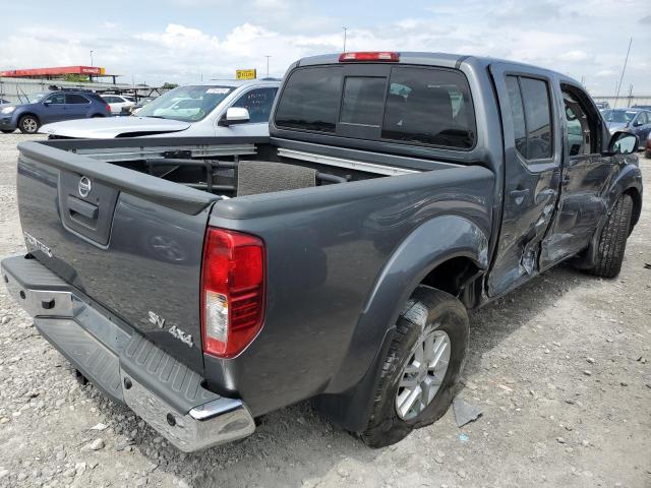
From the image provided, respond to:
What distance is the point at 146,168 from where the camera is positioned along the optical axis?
359cm

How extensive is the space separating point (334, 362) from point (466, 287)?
1.27 meters

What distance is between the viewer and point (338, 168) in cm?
363

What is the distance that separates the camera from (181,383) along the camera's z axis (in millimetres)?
1841

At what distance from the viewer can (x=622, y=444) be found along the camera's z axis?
9.02 ft

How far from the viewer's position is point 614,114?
1752cm

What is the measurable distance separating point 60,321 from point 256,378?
1.23 meters

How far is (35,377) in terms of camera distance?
301 cm

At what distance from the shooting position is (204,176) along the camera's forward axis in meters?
3.98

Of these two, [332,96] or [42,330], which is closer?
[42,330]

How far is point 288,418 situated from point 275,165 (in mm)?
1498

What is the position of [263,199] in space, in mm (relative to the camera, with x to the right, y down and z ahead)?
(-210, -151, 1741)

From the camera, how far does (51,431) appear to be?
2574mm

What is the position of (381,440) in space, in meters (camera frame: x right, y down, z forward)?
(0.28, 0.97, 2.51)

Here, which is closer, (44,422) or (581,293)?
(44,422)

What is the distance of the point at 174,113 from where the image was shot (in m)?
7.09

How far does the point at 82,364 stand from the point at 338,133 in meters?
2.19

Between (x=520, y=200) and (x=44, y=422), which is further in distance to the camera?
(x=520, y=200)

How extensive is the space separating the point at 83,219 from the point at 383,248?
4.34 ft

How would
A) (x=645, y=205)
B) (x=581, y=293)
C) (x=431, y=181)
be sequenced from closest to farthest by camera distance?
(x=431, y=181) → (x=581, y=293) → (x=645, y=205)

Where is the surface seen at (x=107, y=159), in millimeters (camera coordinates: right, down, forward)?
(-1406, -547, 3289)

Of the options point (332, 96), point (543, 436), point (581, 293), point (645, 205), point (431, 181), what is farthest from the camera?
point (645, 205)

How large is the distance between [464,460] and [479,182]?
143 centimetres
